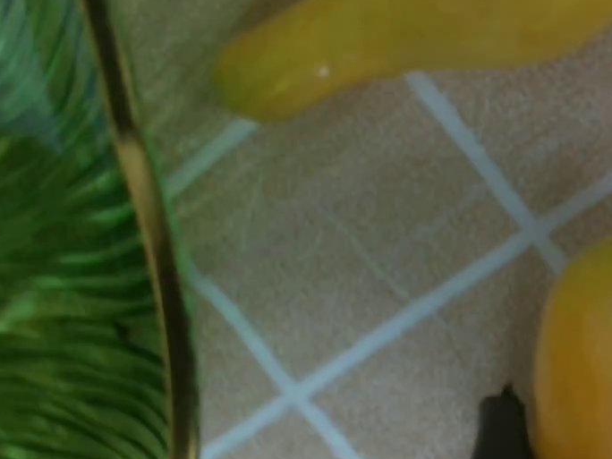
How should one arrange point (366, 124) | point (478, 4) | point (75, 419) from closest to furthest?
point (478, 4) → point (366, 124) → point (75, 419)

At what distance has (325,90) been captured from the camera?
0.368ft

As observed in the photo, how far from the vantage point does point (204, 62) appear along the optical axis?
0.125 meters

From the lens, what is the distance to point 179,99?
0.420 ft

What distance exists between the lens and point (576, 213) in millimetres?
114

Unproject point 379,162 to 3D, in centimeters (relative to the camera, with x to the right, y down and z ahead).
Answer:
(1.1, -1.0, 12.1)

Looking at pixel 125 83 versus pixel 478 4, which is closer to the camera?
pixel 478 4

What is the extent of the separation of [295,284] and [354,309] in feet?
0.033

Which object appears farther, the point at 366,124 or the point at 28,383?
the point at 28,383

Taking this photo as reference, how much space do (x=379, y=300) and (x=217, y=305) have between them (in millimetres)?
27

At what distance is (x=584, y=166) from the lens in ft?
0.370

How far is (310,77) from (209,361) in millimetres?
53

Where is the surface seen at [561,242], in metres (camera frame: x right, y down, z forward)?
(0.037, 0.002, 0.116)

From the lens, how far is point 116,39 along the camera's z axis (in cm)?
12.6

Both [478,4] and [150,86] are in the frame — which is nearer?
[478,4]

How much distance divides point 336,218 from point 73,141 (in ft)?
0.135

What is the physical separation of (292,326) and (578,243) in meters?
0.047

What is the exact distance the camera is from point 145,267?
0.433 ft

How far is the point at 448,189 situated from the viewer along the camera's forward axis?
11.9 centimetres

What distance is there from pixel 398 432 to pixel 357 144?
0.156ft

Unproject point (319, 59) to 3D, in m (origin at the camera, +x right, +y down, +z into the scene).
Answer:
(0.002, -0.022, 0.108)

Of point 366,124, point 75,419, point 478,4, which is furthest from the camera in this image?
point 75,419

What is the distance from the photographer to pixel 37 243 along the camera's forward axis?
0.450ft
